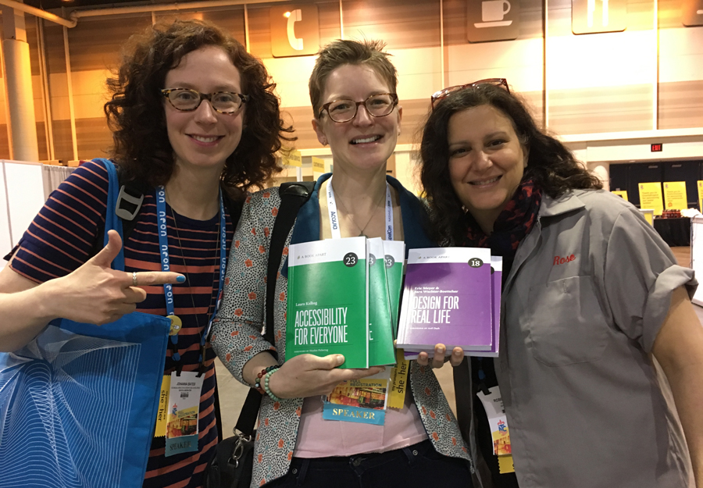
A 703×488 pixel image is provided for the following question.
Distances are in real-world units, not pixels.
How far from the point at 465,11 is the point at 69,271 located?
26.6 feet

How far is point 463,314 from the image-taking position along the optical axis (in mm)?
1291

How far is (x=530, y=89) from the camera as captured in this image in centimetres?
782

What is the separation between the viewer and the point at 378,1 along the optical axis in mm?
8031

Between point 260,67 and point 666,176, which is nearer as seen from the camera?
point 260,67

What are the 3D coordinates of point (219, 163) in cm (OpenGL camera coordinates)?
(-48, 29, -169)

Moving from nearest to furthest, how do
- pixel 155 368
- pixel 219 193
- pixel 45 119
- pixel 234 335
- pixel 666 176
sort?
pixel 155 368 < pixel 234 335 < pixel 219 193 < pixel 666 176 < pixel 45 119

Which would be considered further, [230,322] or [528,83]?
[528,83]

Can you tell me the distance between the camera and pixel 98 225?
147cm

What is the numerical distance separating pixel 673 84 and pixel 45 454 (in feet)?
30.3

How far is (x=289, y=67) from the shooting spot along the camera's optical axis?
8242 millimetres

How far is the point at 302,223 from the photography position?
1.53 metres

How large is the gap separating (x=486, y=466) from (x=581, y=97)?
7604mm

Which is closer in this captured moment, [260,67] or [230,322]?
[230,322]

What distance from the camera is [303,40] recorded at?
812 centimetres

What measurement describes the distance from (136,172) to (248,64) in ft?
1.87

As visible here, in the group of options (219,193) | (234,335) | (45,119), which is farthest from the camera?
(45,119)

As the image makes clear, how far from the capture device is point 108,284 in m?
1.18

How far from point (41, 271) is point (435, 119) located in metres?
1.38

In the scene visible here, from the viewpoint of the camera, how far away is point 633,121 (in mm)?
7602

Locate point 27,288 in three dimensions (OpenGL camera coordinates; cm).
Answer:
(-95, -13, -136)

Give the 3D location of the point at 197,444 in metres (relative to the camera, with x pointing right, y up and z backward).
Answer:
(-0.53, -0.69, -1.58)

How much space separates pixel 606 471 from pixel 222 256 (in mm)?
1385
